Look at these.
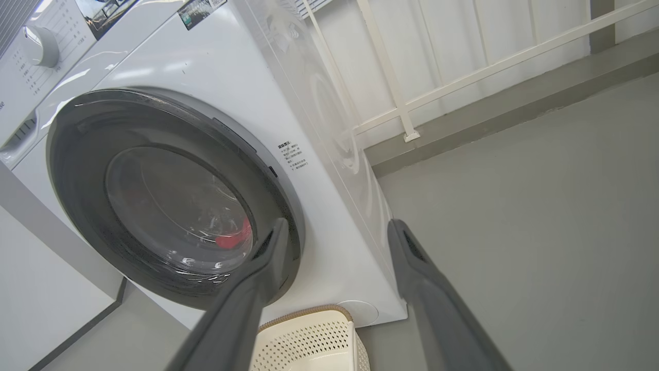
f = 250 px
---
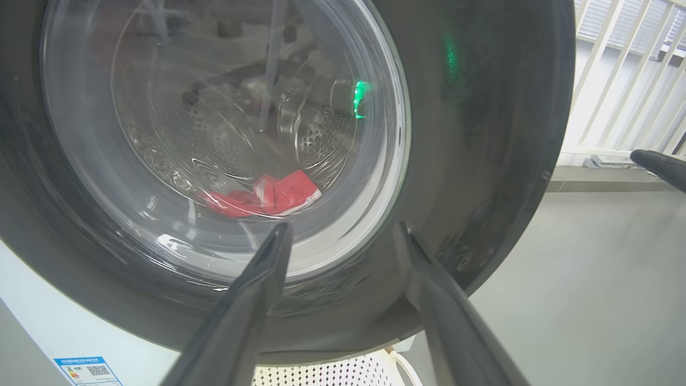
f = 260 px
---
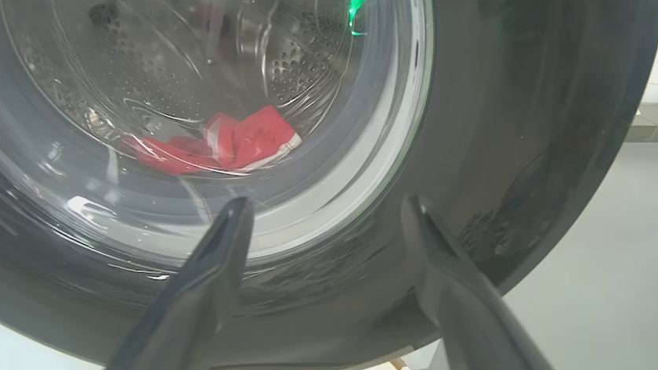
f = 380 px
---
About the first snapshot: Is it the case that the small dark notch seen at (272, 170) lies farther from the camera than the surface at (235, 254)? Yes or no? No.
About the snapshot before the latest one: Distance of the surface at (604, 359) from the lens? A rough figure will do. Approximately 0.59 m.
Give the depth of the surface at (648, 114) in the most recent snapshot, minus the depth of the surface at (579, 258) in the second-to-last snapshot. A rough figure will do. 0.51 m.
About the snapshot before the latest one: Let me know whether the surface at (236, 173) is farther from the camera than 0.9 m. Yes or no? No.
